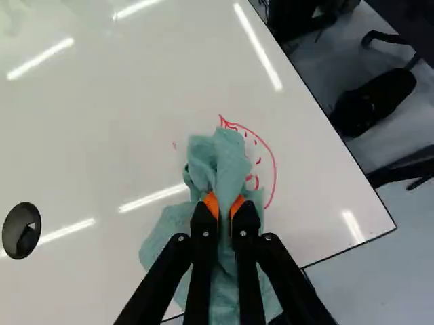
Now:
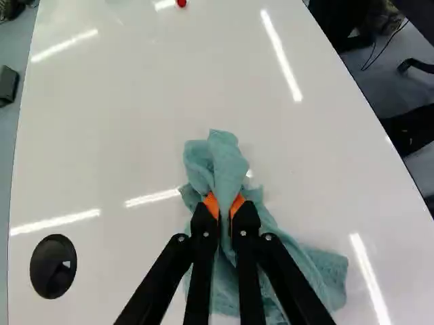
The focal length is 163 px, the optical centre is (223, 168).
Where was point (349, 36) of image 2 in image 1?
[313, 15]
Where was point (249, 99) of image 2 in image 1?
[182, 64]
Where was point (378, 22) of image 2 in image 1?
[338, 1]
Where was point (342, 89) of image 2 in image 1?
[261, 45]
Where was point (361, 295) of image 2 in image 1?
[280, 211]
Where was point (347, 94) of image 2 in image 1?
[266, 49]
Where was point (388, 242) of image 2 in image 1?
[302, 165]
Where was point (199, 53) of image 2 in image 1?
[138, 31]
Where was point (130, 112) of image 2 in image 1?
[79, 90]
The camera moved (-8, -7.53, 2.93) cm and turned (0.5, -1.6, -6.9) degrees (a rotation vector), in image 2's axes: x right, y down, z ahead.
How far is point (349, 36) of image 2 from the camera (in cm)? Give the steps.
Same point in image 1: (313, 15)
Lens distortion: too large to triangulate
Estimated depth: about 112.0 cm
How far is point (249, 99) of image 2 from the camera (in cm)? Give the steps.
Same point in image 1: (182, 64)
Lens distortion: small
Without the rotation = (182, 64) rotated by (-0.5, 1.6, 6.9) degrees = (200, 63)
Disparity in x = 200 - 249 = -49 px
Pixels from centre = 200 - 223 = -23 px
Depth = (focal length * move right - pixels from centre * move ahead) / disparity = (163 * (-8) - (-23) * 2.93) / (-49) = (-1304 - (-67.39)) / (-49) = -1236.61 / (-49) = 25.2 cm
